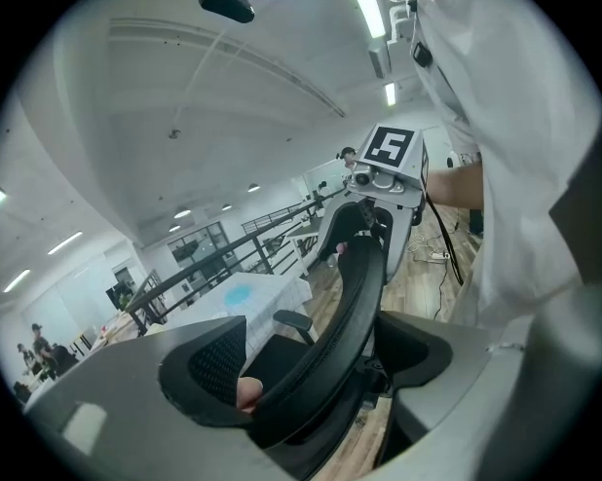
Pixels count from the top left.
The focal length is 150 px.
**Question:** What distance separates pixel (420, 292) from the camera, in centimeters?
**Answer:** 115.2 centimeters.

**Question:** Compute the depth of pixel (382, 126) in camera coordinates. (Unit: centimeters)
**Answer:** 14.5 centimeters.

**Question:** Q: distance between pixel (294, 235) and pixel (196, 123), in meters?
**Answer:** 2.892 meters.

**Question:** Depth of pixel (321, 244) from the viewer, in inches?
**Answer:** 8.6 inches.

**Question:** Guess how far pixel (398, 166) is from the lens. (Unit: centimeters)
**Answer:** 13.3 centimeters.

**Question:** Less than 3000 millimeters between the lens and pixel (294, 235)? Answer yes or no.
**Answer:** Yes.

